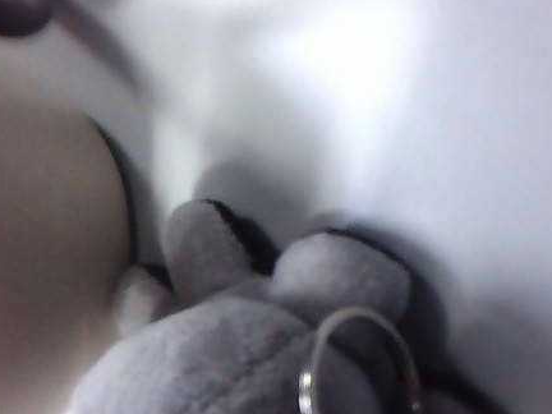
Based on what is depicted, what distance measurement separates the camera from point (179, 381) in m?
0.077

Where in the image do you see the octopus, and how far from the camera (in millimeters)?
(205, 406), 74 millimeters

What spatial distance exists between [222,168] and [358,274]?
4.2 centimetres

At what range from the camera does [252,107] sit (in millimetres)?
112

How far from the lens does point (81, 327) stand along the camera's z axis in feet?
0.370

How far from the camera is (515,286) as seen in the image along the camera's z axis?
0.295 feet

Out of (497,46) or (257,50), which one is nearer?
(497,46)

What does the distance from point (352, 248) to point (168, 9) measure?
0.062 m

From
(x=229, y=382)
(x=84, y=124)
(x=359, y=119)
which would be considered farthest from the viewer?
(x=84, y=124)

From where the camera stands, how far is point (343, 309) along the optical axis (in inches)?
3.46

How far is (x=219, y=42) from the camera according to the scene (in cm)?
11.3

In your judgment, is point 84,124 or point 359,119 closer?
point 359,119

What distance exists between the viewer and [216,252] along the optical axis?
0.107m

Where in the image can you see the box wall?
(13, 207)

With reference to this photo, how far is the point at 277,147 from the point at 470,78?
39 mm

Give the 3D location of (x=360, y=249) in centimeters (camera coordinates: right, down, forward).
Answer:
(1.4, 0.7, 9.6)

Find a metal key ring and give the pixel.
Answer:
(357, 399)

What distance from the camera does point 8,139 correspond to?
0.103 metres

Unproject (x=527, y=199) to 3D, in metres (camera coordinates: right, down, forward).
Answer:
(0.037, -0.001, 0.086)

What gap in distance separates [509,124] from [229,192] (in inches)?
2.29
